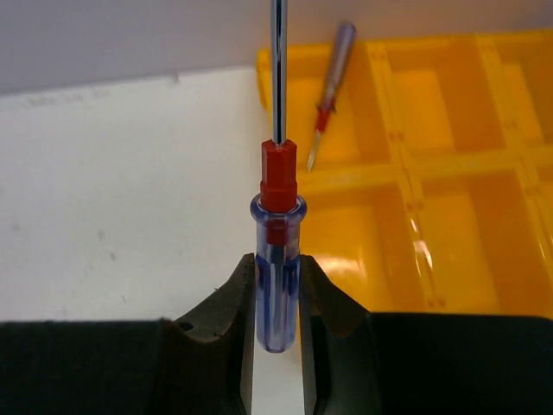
The camera is separated from the surface at 315,162 by 0.392 m.
Of the surface at 90,60 and the surface at 223,331, the camera is closer to the surface at 223,331.
The Euclidean distance from the surface at 479,226 to the surface at 90,60 measures 0.467 m.
Of the surface at 536,67 and the surface at 41,277, the camera is farther from the surface at 536,67.
The surface at 409,28 sits 0.387 m from the camera.
